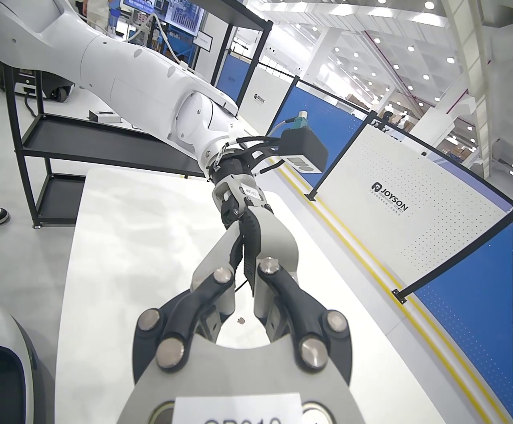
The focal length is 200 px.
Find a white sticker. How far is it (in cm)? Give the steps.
Location: (283, 408)
Opposite edges: (174, 408), (301, 408)
Span in pixels = 301 - 174 = 127 px
Physical span ≈ 3.3 cm
Distance from the camera = focal length · physical span / span in pixels = 200 · 3.3 / 127 = 5.2 cm
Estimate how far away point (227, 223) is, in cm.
23.3
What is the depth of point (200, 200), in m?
0.505
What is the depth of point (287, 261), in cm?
9.8
